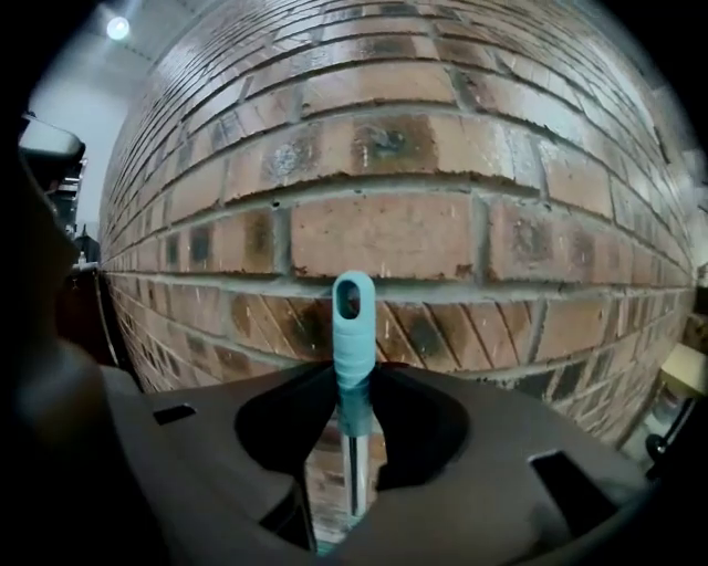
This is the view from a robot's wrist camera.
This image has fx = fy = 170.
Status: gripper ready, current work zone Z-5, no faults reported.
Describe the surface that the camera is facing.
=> The camera is facing a brick wall with grey mortar lines.
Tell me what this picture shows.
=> A fisheye view shows a gripper holding a tool with a light blue handle and a shiny metal shaft in front of a brick wall.
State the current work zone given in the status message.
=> Z-5
Report the point-to-point distance between the surface at (313,300) and the brick wall seen at (387,232). (in cm)
=> 6.2 centimeters.
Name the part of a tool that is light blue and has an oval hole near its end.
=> A handle
